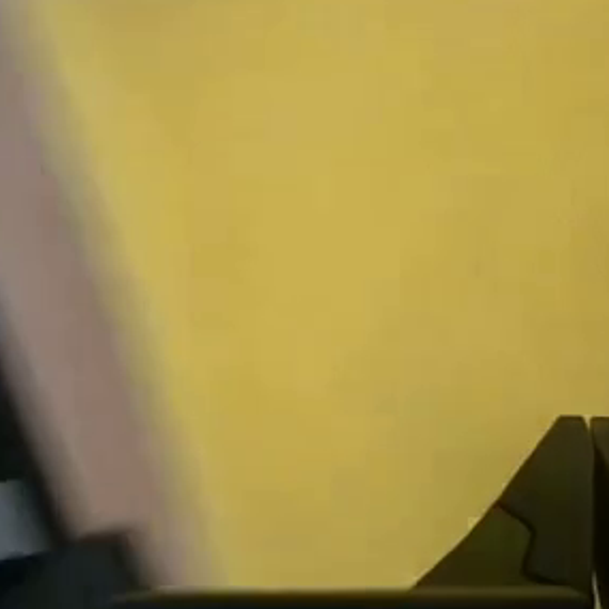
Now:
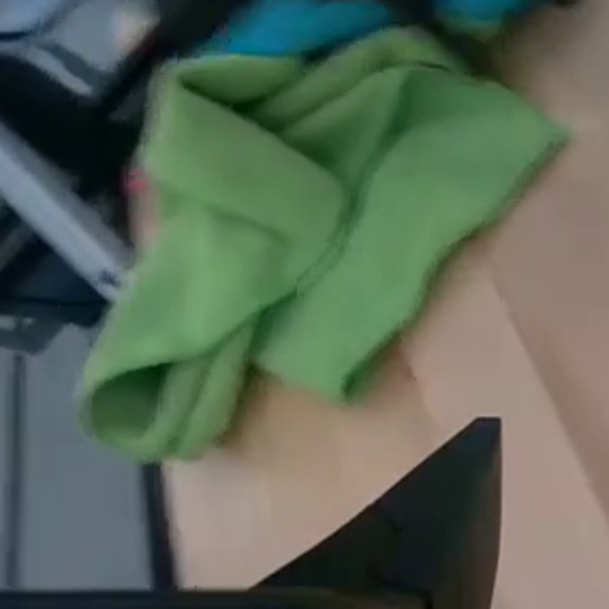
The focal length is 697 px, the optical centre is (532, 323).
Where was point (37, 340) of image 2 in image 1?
out of view
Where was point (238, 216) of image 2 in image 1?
out of view
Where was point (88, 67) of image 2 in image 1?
out of view
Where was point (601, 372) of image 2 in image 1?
out of view
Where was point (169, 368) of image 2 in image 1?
out of view
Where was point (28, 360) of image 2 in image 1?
out of view
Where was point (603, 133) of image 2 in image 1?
out of view
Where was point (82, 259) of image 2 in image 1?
out of view
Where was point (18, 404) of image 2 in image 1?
out of view
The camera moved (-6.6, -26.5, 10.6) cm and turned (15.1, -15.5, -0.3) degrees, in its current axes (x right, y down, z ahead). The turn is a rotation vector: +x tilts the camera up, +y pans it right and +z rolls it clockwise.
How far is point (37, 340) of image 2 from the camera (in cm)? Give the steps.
Match in image 1: out of view, so can't triangulate
Depth: about 147.3 cm
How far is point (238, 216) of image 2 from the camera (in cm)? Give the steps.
Match in image 1: out of view, so can't triangulate
Depth: about 30.3 cm
